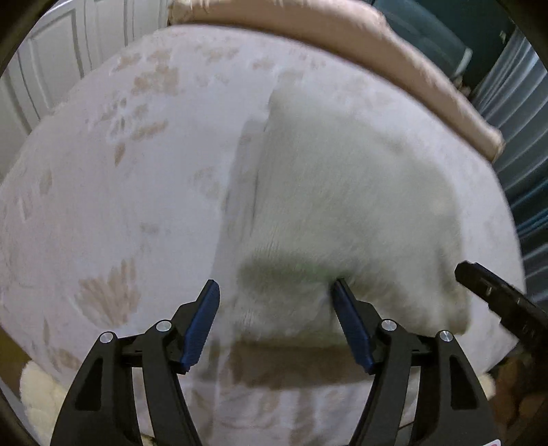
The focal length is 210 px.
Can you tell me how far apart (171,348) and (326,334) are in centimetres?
10.3

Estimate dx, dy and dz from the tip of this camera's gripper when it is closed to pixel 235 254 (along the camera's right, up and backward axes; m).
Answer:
(-0.030, 0.017, -0.029)

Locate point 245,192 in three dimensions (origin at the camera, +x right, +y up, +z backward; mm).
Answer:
(-26, 35, -185)

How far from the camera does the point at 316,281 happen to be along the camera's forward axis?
120mm

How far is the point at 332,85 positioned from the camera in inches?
13.39

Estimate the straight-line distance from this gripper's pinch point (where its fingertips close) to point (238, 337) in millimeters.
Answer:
48

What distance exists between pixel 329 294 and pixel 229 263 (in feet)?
0.25

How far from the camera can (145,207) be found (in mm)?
151

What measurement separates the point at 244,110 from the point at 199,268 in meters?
0.20

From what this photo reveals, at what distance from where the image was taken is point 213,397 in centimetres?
11.3

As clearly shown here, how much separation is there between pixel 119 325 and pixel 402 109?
0.68 meters

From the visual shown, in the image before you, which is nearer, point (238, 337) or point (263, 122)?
point (238, 337)

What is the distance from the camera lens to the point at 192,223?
0.16m

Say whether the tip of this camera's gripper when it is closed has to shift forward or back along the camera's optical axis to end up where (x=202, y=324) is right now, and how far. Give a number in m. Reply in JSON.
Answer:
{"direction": "back", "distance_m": 0.045}

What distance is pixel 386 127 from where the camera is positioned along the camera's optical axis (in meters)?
0.33

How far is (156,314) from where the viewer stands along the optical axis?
0.12m

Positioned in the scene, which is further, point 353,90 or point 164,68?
point 353,90

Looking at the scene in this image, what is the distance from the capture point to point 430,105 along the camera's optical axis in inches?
22.19

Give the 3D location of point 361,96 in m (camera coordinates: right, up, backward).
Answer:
(0.186, 0.289, -0.358)

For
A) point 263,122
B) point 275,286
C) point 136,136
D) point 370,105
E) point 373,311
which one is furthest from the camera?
point 370,105

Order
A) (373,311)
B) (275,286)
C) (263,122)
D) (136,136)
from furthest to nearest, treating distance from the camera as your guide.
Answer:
(263,122), (136,136), (275,286), (373,311)

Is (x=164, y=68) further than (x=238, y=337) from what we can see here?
Yes

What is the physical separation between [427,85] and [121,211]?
95.2cm

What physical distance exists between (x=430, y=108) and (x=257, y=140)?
849 millimetres

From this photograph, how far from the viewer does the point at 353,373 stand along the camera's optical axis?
0.14m

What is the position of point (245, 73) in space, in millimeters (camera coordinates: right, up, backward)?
(-49, 260, -275)

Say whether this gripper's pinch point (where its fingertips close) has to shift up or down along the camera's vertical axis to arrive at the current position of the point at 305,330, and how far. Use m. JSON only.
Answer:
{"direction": "down", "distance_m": 0.029}
